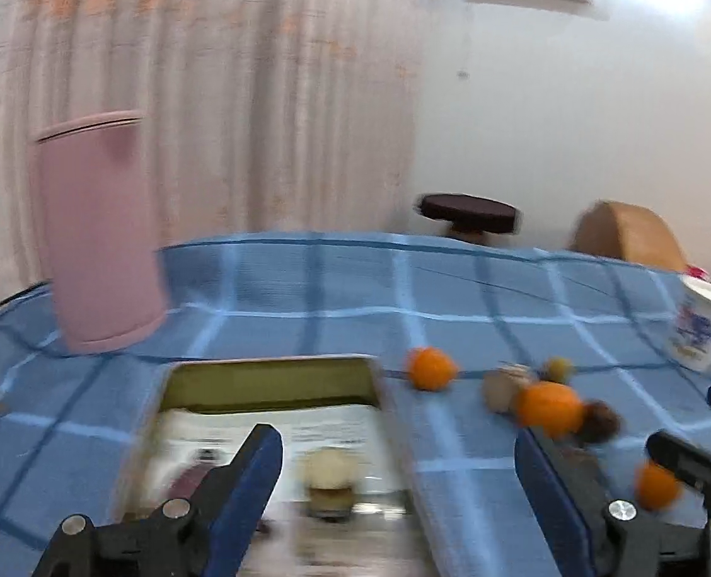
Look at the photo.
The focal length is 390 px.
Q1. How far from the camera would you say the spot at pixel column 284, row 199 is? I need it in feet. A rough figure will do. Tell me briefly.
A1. 5 feet, roughly.

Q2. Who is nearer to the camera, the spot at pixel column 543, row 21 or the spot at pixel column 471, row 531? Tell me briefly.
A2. Should be the spot at pixel column 471, row 531.

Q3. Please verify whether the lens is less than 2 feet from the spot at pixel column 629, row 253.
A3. no

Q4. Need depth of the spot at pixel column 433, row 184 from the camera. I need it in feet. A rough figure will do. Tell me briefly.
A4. Roughly 9 feet.

